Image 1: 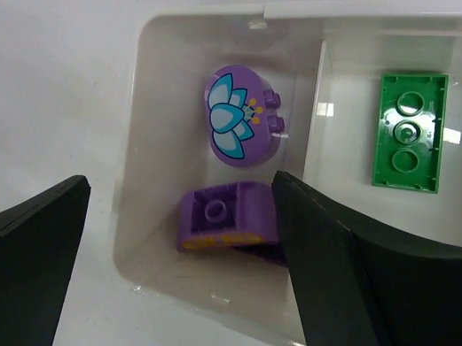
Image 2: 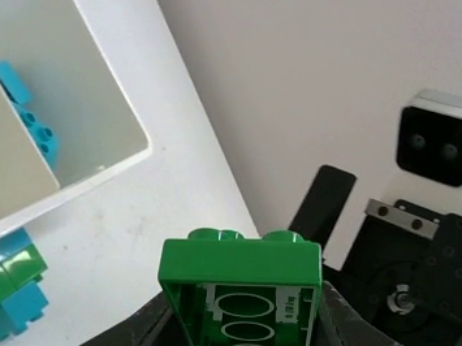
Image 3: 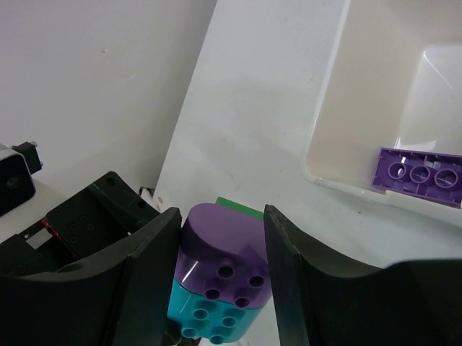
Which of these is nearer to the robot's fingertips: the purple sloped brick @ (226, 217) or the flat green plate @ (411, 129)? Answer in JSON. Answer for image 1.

{"estimate": "purple sloped brick"}

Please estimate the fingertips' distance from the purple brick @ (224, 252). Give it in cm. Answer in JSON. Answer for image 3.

{"estimate_cm": 2.4}

